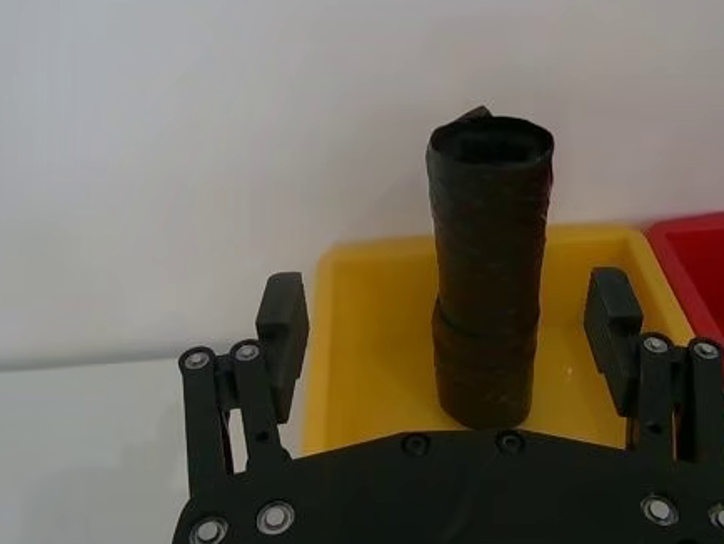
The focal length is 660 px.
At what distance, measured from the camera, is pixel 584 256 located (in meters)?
0.367

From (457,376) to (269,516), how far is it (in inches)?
9.13

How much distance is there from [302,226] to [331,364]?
0.089 m

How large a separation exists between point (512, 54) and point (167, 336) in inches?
11.00

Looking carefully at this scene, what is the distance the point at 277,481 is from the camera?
11.8cm

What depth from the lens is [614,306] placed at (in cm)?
15.7

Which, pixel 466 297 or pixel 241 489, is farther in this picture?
pixel 466 297

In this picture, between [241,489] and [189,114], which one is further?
[189,114]

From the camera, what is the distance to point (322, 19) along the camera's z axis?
29.3cm

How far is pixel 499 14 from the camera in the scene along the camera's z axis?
285 mm

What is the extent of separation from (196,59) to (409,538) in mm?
264

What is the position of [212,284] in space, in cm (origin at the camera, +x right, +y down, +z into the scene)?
(-8.9, 0.7, 40.9)

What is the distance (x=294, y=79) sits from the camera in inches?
12.37

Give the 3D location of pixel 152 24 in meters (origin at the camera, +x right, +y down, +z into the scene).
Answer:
(-0.094, -0.112, 0.299)

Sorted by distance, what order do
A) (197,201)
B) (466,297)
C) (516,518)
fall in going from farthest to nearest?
(197,201), (466,297), (516,518)

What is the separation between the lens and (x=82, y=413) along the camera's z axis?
40.8 cm

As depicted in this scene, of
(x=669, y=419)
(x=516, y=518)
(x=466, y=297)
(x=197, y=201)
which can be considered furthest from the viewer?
(x=197, y=201)

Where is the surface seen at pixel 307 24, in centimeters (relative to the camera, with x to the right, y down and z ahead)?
(-2.4, -11.3, 29.6)

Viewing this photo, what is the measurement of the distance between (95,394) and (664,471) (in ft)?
1.236

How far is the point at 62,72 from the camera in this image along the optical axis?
1.040 ft

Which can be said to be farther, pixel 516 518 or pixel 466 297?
pixel 466 297

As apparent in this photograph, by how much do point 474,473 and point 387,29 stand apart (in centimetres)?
23.3

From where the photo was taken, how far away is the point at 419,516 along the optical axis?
10.7 cm
